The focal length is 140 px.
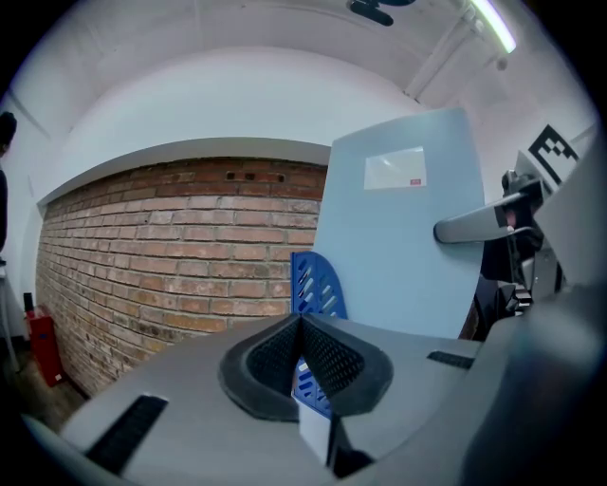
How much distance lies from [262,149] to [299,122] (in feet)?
0.516

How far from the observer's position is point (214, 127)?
0.348m

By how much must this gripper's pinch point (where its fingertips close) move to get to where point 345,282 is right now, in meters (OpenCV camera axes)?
(0.051, 0.000, 0.077)

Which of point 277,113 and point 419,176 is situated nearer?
point 419,176

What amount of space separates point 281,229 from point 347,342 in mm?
434

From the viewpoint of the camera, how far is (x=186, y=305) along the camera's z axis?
1.187 ft

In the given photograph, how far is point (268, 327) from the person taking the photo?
0.083 m

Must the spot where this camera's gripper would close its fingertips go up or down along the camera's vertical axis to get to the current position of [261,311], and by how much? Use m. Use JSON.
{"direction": "down", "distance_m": 0.158}

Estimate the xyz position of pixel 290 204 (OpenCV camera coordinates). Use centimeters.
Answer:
(-4.2, -14.1, 50.3)

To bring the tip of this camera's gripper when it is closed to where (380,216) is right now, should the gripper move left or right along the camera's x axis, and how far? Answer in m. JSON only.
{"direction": "right", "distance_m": 0.092}

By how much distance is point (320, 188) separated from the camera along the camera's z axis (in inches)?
21.35

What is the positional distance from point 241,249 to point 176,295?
0.270 meters

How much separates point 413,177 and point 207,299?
55.9cm

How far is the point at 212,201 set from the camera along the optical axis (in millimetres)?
449

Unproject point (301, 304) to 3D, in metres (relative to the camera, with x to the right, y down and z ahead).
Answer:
(-0.002, 0.106, 0.239)

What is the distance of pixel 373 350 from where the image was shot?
0.055m

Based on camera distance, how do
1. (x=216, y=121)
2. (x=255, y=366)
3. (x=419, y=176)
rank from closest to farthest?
(x=255, y=366) < (x=419, y=176) < (x=216, y=121)

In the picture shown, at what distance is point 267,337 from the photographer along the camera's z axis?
7.1 centimetres

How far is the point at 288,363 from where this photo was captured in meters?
0.085

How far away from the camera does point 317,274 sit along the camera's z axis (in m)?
0.220

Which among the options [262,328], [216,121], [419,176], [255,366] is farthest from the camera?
[216,121]

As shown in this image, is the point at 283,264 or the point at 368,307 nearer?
the point at 368,307

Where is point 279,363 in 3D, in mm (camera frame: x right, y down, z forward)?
(-15, 76, 75)

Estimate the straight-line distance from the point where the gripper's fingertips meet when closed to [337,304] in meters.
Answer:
0.092

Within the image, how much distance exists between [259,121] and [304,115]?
6.50 inches

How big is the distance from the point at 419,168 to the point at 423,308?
164mm

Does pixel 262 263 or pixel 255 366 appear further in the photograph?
pixel 262 263
